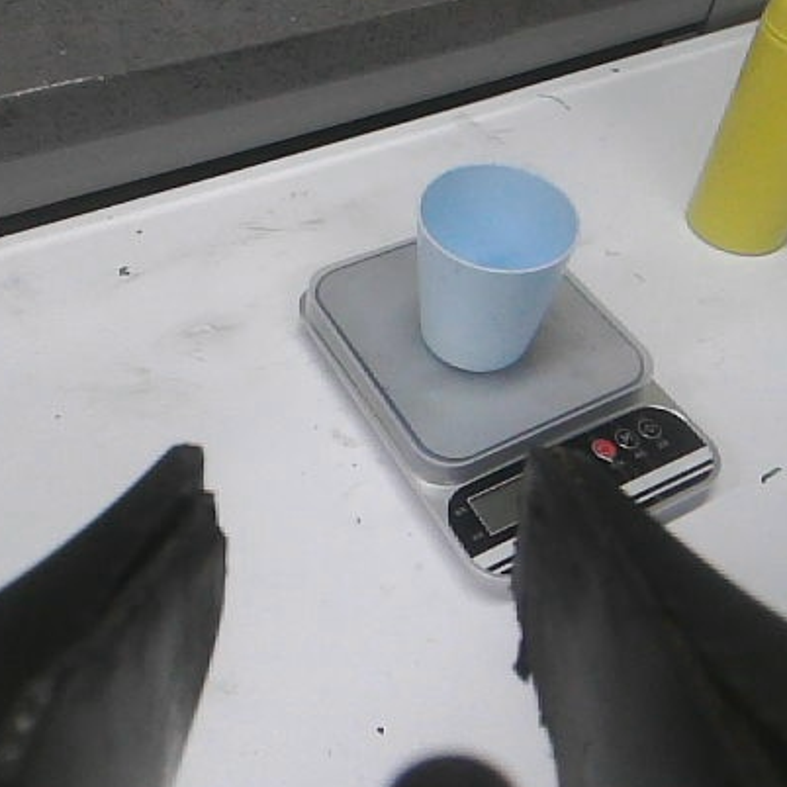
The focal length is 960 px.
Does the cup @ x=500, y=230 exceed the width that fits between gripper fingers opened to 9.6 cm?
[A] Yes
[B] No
B

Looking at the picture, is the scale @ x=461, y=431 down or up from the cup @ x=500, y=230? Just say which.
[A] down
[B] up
A

